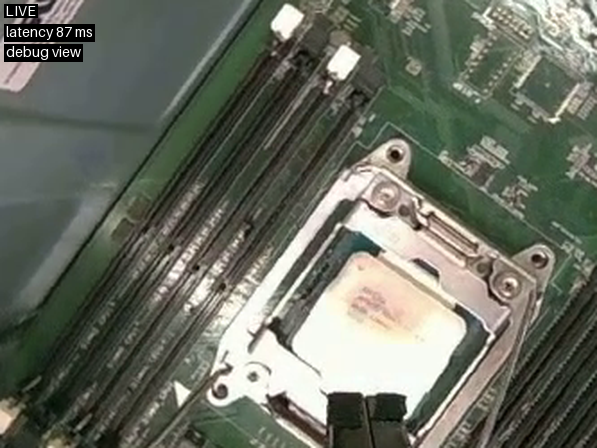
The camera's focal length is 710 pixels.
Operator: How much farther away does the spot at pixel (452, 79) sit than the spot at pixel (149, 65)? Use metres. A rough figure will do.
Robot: 0.04
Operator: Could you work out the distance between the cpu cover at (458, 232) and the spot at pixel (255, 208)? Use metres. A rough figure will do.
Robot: 0.06
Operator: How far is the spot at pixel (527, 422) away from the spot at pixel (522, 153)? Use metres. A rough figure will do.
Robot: 0.08
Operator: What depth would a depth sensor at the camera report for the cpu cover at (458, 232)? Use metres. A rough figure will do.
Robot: 0.22
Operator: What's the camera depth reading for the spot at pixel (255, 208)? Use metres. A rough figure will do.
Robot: 0.23
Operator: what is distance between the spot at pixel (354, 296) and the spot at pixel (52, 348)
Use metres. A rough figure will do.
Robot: 0.10
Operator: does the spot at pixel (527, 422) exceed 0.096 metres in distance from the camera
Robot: yes
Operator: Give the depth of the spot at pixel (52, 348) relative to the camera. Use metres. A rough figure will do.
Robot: 0.23
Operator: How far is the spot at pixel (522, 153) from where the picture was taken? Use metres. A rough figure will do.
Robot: 0.22
